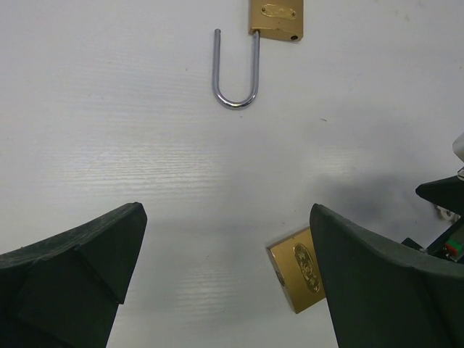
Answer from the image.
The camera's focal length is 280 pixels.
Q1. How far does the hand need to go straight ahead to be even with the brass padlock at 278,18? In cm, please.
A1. 22.4

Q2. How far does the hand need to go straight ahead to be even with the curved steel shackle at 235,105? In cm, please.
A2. 14.6

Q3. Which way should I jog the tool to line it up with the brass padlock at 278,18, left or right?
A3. right

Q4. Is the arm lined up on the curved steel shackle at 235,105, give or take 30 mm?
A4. No.

